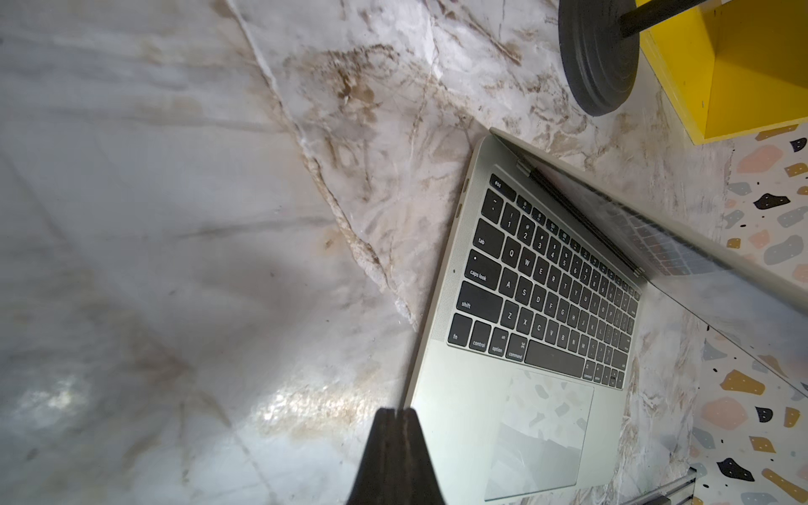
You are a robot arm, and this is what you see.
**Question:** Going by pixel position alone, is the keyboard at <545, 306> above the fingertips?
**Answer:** yes

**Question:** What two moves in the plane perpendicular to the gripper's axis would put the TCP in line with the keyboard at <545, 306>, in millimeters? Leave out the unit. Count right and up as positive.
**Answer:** (+112, -37)

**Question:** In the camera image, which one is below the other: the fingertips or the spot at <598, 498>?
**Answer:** the spot at <598, 498>

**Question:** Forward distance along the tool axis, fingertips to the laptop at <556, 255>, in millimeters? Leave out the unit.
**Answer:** 135

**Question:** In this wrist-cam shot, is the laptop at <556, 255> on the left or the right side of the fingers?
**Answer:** right

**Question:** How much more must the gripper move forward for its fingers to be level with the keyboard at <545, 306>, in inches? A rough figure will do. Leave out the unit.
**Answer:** 5

